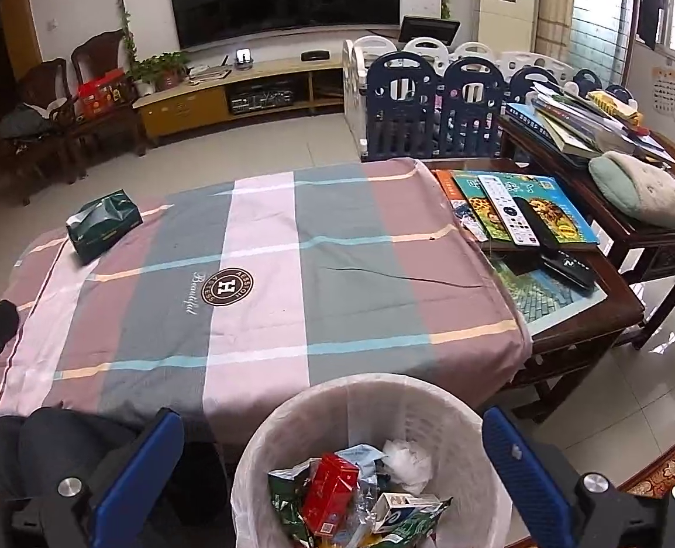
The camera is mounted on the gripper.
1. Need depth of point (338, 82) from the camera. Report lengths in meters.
2.282 meters
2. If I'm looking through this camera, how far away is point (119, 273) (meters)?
0.565 meters
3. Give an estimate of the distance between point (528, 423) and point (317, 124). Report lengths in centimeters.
214.4 centimeters
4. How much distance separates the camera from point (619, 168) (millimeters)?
513 millimeters
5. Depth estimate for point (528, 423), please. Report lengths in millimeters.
771 millimeters
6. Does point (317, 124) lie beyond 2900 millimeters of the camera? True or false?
false
